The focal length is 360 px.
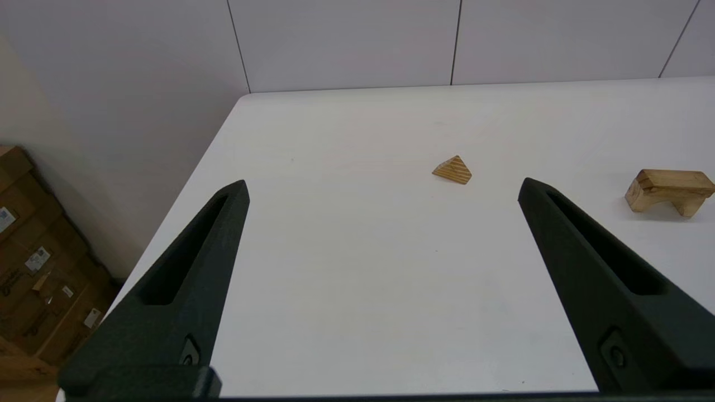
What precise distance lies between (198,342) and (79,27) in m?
0.83

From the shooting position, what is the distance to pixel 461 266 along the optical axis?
368 mm

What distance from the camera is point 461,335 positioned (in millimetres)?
310

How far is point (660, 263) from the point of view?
358 mm

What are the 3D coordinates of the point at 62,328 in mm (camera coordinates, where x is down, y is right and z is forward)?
(359, -876, 1041)

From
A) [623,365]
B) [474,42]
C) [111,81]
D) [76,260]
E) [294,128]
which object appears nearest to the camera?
[623,365]

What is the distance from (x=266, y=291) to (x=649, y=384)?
0.33 metres

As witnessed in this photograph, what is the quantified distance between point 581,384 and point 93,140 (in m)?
1.00

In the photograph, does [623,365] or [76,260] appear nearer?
[623,365]

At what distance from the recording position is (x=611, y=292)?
0.08m

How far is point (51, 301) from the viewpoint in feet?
3.27

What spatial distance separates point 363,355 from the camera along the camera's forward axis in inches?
11.79

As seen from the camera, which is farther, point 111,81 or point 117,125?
point 117,125

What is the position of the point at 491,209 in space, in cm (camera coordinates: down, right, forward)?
(0.4, 15.5, 43.2)

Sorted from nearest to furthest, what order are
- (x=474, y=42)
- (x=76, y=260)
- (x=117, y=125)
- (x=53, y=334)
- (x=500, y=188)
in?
(x=500, y=188) < (x=474, y=42) < (x=117, y=125) < (x=53, y=334) < (x=76, y=260)

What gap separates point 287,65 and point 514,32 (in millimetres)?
424

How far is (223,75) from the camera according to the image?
2.313 ft

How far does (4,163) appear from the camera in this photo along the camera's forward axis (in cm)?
84.8

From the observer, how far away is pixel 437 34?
0.65m

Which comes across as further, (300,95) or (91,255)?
(91,255)

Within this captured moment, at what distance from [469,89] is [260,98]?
408 millimetres

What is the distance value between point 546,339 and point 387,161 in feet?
0.99

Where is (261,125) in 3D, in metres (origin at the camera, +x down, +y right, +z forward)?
(-0.137, -0.174, 0.617)
